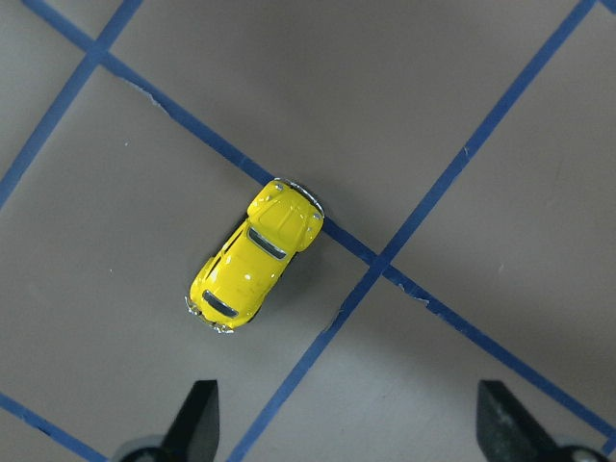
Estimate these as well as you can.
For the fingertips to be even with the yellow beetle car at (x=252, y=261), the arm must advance 12.2 centimeters.
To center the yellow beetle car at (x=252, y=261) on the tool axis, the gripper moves 5.0 centimeters to the left and 2.6 centimeters up.
